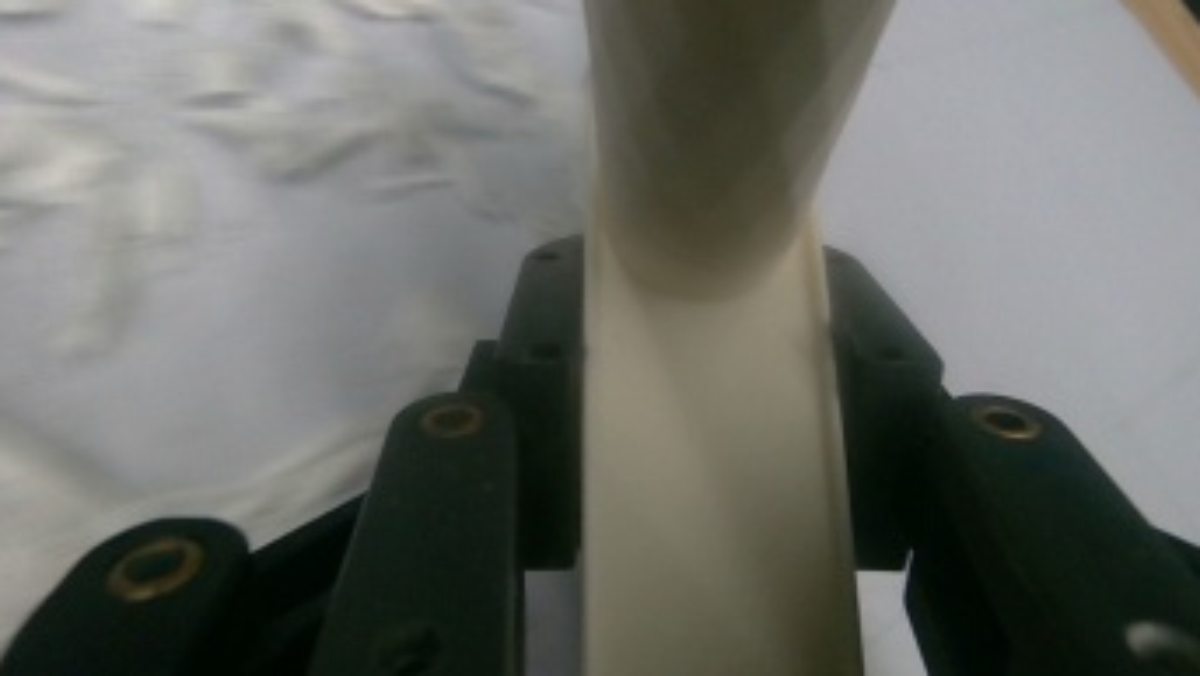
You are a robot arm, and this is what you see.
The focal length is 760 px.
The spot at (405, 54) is 0.000 meters above the tabletop.
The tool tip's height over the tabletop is 0.042 meters.
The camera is 0.136 meters above the tabletop.
